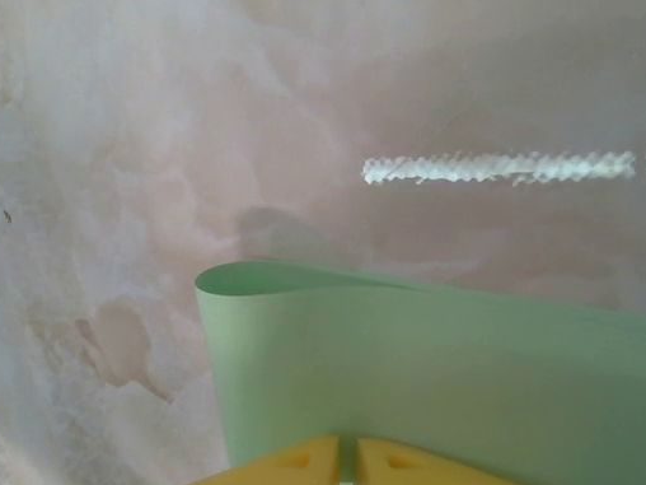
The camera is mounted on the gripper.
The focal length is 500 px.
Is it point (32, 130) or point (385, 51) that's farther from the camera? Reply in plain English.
Out of point (32, 130) and point (385, 51), the one further from the camera is point (32, 130).
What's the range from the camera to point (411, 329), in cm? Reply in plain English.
The distance from the camera to point (411, 329) is 7.4 cm.
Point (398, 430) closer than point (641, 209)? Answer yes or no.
no
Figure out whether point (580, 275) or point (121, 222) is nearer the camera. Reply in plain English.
Between point (580, 275) and point (121, 222), the nearer to the camera turns out to be point (580, 275).
